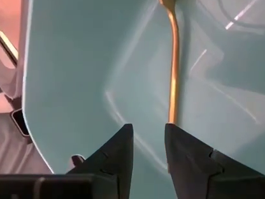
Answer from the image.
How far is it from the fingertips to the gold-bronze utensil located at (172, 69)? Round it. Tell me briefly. Straight-line range from the fingertips to the gold-bronze utensil located at (172, 69): 2 inches.
